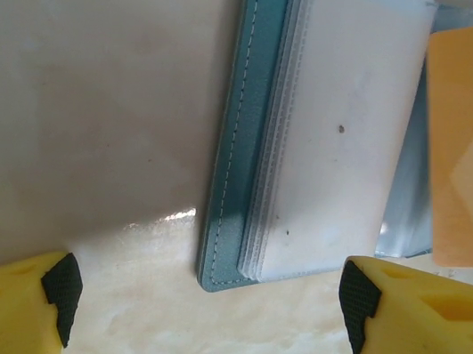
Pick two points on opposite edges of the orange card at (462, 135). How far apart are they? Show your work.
True span ≈ 8.2 cm
Endpoints: (462, 28), (462, 266)
Span in pixels = 266 - 28 = 238 px
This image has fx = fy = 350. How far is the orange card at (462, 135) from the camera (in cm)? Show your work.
Depth = focal length × true span / span in pixels = 350 × 8.2 / 238 = 12.1 cm
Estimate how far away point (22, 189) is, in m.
0.085
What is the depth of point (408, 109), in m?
0.122
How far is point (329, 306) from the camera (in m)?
0.149
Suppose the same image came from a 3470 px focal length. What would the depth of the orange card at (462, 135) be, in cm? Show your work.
Depth = focal length × true span / span in pixels = 3470 × 8.2 / 238 = 119.6 cm
